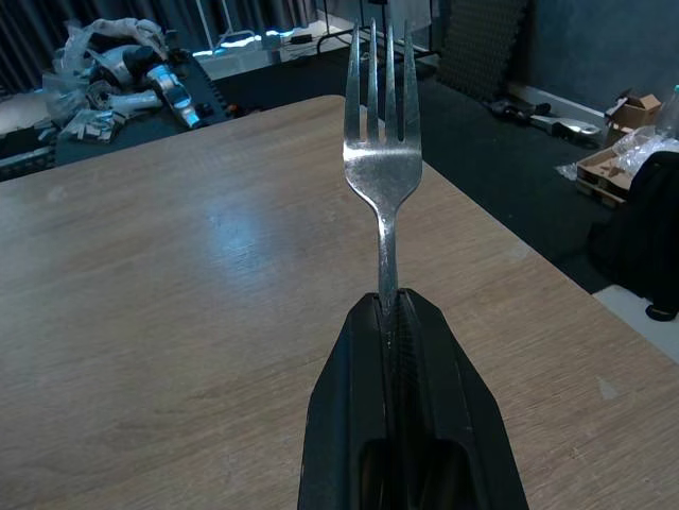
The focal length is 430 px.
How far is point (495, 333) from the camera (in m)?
0.227
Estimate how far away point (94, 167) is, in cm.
46.4
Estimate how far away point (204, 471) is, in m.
0.187
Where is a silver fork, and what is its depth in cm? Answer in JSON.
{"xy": [383, 169], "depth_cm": 13.0}
